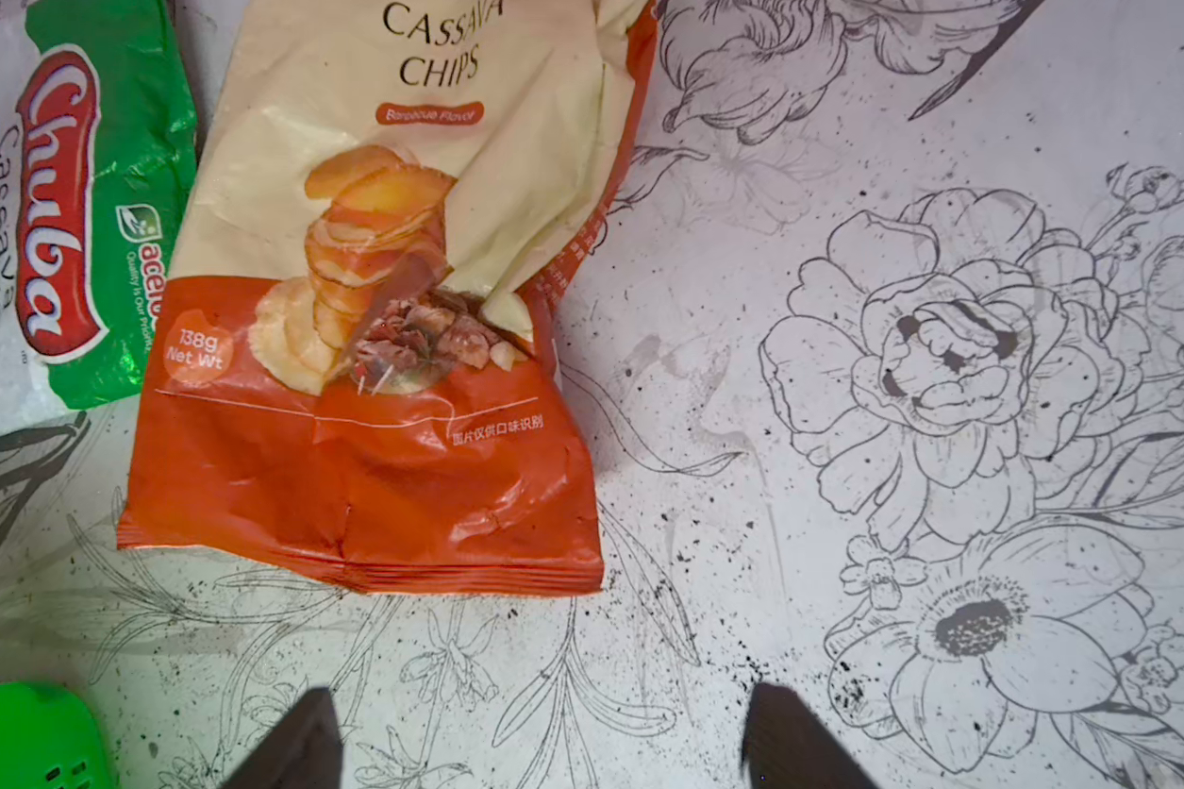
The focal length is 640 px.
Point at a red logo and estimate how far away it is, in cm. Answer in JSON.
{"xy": [63, 330], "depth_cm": 27.4}
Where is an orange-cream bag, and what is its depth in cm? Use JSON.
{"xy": [358, 444], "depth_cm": 22.7}
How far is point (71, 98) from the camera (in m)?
0.288
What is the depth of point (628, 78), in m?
0.205
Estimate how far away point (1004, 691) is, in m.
0.203
